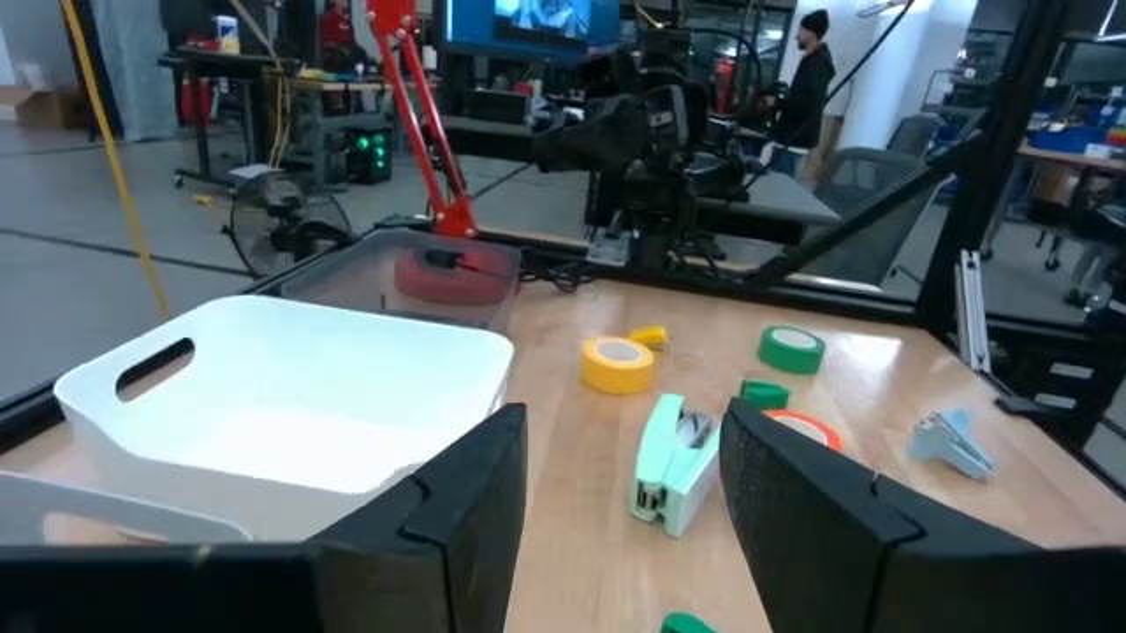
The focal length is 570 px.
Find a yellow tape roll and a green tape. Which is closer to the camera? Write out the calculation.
Yellow tape roll: pixel (616, 370), depth ≈ 46.7 cm
Green tape: pixel (792, 350), depth ≈ 54.7 cm
Depths: 46.7 < 54.7
Closer: yellow tape roll
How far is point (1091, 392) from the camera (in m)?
0.696
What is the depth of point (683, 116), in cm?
52.8
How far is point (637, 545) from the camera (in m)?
0.315
